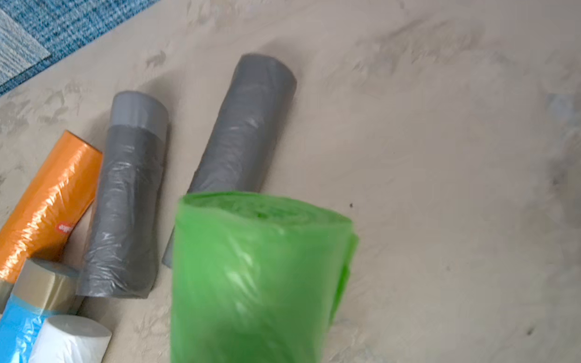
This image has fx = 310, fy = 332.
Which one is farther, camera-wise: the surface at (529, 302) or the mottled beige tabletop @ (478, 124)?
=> the mottled beige tabletop @ (478, 124)
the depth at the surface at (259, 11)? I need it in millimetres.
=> ~298 millimetres
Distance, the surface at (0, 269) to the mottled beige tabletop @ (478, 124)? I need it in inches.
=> ~14.4 inches
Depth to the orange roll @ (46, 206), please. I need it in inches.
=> ~9.0 inches
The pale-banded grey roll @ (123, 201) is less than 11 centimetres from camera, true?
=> no
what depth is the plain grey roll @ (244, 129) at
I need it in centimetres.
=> ~21.3 centimetres
